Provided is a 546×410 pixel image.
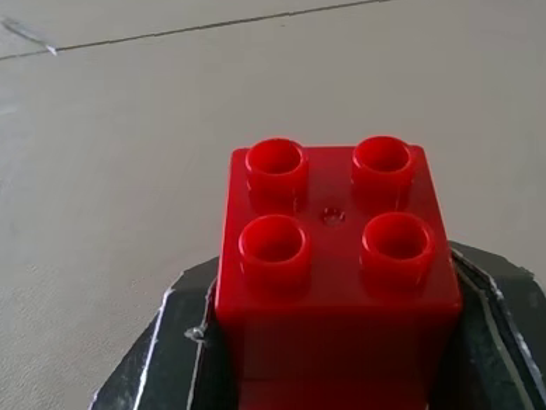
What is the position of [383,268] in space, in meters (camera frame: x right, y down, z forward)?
(0.013, 0.008, 0.067)

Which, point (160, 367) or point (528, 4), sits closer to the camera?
point (160, 367)

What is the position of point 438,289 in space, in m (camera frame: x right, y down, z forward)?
(0.020, 0.010, 0.069)

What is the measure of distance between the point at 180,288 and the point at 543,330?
0.045 meters

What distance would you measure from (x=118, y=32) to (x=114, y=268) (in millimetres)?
114

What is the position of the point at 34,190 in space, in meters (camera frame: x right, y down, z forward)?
(-0.060, -0.004, 0.142)

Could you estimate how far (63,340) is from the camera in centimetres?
10.9

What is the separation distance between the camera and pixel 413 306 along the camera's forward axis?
0.068m

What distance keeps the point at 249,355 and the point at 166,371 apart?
0.052 feet

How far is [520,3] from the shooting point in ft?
0.735

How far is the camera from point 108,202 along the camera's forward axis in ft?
0.453

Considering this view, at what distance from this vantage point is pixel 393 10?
0.218 meters

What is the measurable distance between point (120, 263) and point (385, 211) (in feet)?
0.223

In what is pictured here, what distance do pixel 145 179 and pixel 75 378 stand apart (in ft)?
0.187

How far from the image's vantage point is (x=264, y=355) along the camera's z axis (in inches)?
2.97

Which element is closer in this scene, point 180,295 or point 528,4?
point 180,295

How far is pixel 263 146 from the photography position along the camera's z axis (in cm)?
8.2

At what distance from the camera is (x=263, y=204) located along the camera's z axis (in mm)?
80

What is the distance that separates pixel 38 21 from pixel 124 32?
0.116ft

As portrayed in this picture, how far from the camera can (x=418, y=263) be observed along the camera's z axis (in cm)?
6.7

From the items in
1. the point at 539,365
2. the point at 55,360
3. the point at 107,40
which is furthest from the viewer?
the point at 107,40

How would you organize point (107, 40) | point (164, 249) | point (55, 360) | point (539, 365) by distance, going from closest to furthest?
point (539, 365), point (55, 360), point (164, 249), point (107, 40)

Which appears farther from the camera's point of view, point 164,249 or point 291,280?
point 164,249
